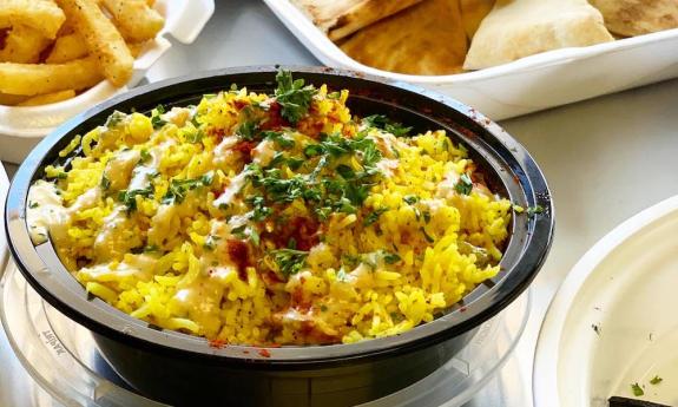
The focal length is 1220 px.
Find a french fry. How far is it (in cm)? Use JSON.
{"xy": [48, 98], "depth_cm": 53.7}
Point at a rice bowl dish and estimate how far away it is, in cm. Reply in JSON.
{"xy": [271, 217], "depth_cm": 40.4}
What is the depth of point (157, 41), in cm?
57.8
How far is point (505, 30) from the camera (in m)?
0.576
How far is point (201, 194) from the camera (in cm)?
41.1
